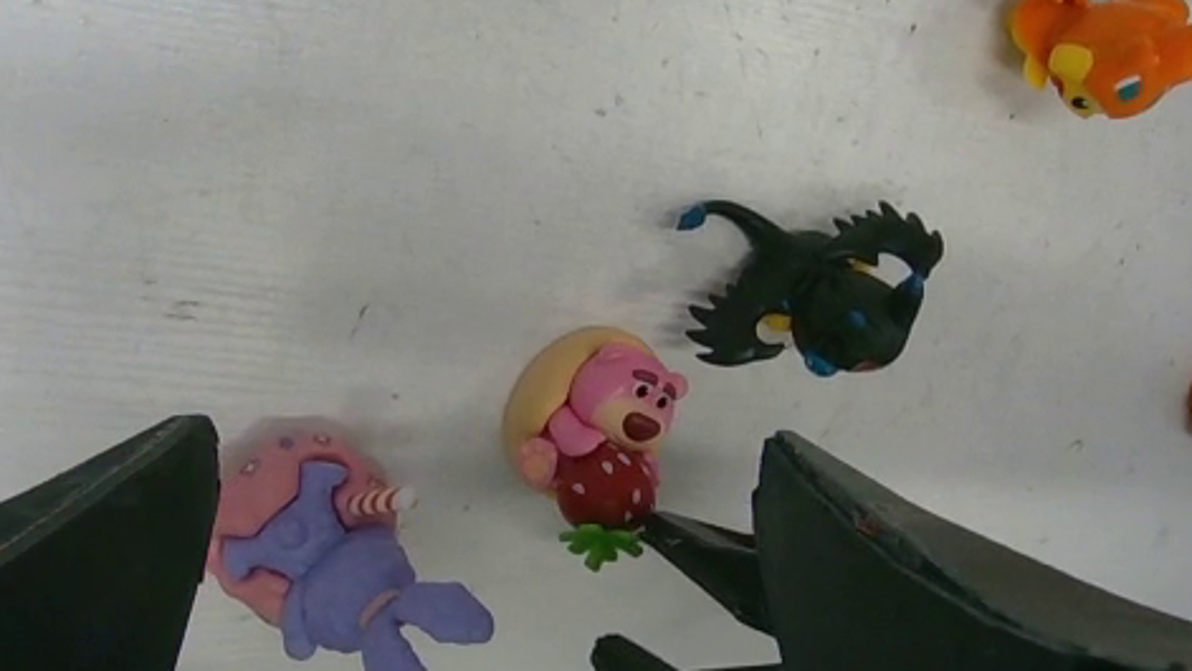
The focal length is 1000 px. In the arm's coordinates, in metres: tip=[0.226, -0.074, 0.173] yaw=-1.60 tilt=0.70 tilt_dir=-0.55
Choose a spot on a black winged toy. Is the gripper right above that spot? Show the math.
Black winged toy: pixel (818, 292)
Where the gripper would land: (295, 242)
Gap right in the picture ≈ 0.159 m
Gap up in the picture ≈ -0.020 m
Picture right, in the arm's axes = (cos(yaw), sin(yaw)) = (cos(-1.60), sin(-1.60)) = (-0.029, -1.000)
Picture up, in the arm's axes = (-sin(yaw), cos(yaw)) = (1.000, -0.029)
Move = gap right * picture right + gap up * picture up = 0.159 * (-0.029, -1.000) + (-0.020) * (1.000, -0.029) = (-0.025, -0.158) m
Goal = tip + move = (0.226, -0.074) + (-0.025, -0.158) = (0.201, -0.232) m
Distance to move = sqrt((-0.025)^2 + (-0.158)^2) = 0.160 m
Lined up (within 0.02 m)? 0.160 >= 0.02, so no
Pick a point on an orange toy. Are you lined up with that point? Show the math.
Orange toy: pixel (1104, 29)
Where the gripper would land: (295, 242)
Gap right in the picture ≈ 0.261 m
Gap up in the picture ≈ 0.062 m
Picture right, in the arm's axes = (cos(yaw), sin(yaw)) = (cos(-1.60), sin(-1.60)) = (-0.029, -1.000)
Picture up, in the arm's axes = (-sin(yaw), cos(yaw)) = (1.000, -0.029)
Move = gap right * picture right + gap up * picture up = 0.261 * (-0.029, -1.000) + 0.062 * (1.000, -0.029) = (0.054, -0.263) m
Goal = tip + move = (0.226, -0.074) + (0.054, -0.263) = (0.280, -0.337) m
Distance to move = sqrt(0.054^2 + (-0.263)^2) = 0.268 m
Lined up (within 0.02 m)? 0.268 >= 0.02, so no
